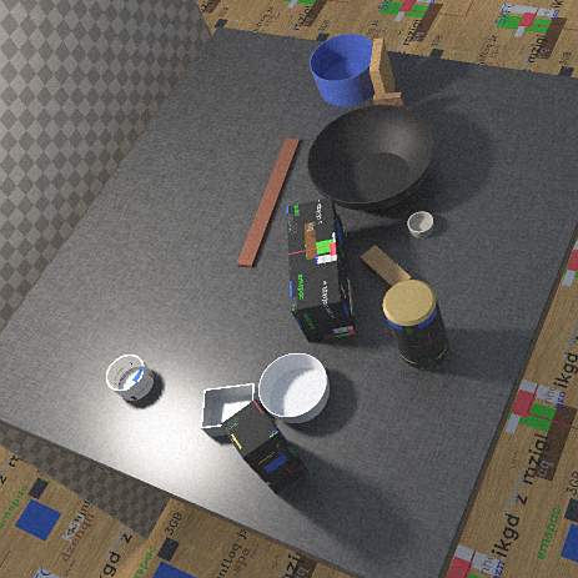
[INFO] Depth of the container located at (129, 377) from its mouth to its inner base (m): 0.030
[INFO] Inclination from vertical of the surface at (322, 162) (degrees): 36
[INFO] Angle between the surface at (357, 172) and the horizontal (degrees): 0
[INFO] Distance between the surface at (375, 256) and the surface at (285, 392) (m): 0.232
